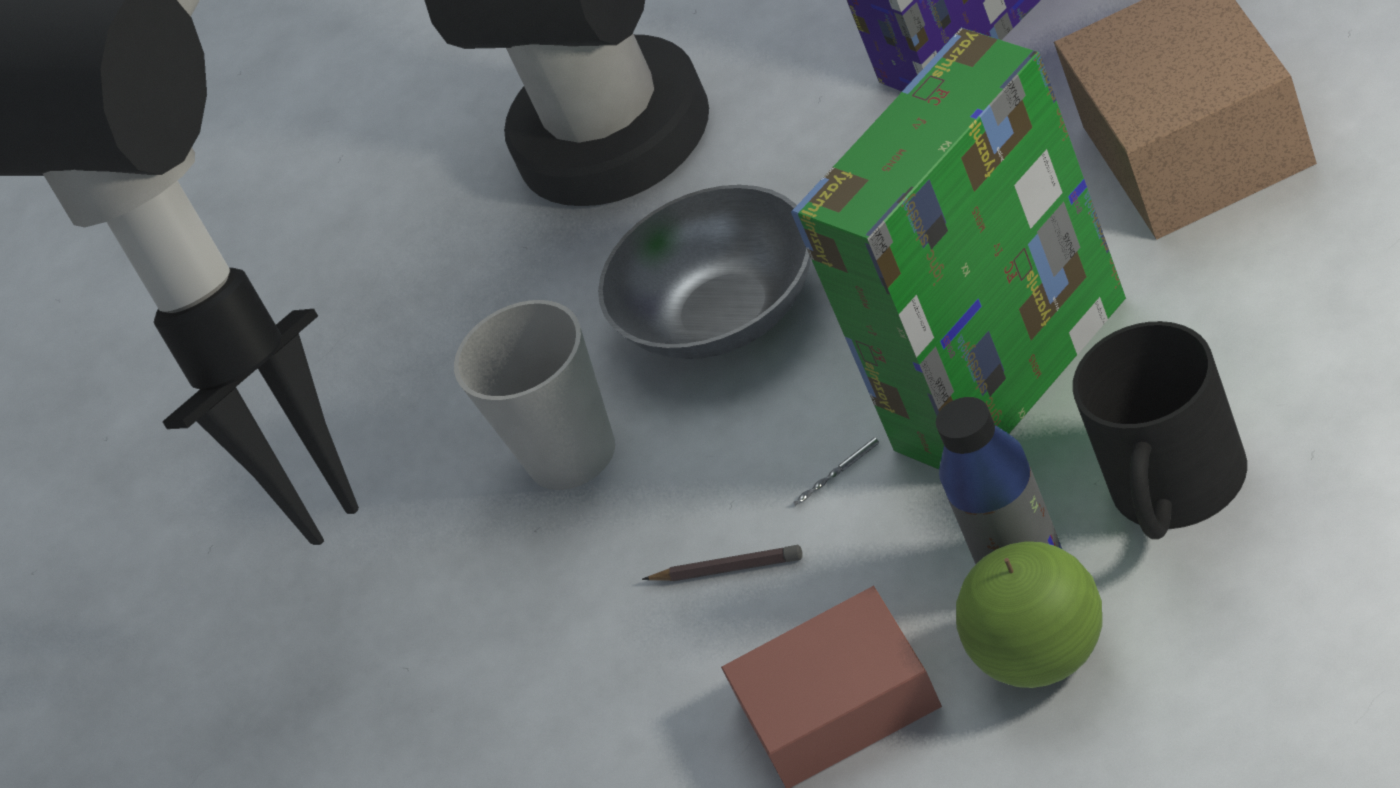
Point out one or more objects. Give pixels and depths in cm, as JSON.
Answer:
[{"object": "cup", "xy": [538, 391], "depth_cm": 222.7}]

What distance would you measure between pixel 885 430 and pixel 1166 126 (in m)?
0.246

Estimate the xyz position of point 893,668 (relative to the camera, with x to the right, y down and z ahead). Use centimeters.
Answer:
(10.6, 15.1, 207.3)

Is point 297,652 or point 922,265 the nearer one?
point 922,265

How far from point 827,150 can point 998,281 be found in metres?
0.308

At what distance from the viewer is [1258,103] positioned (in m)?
2.237

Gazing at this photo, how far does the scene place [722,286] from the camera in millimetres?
2374

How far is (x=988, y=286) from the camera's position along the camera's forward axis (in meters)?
2.152

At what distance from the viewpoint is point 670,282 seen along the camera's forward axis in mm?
2386

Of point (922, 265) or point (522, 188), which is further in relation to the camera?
point (522, 188)

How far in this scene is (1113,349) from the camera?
2122 millimetres

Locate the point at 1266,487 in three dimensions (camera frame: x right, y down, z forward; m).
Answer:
(0.318, 0.053, 2.119)

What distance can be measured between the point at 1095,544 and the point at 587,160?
49.7 centimetres

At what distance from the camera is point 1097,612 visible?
2.044 meters

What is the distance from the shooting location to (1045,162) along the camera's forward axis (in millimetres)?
2155

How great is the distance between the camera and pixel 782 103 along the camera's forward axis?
2483 millimetres

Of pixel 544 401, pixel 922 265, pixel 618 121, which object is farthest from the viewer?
pixel 618 121

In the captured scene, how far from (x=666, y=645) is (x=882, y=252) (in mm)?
278
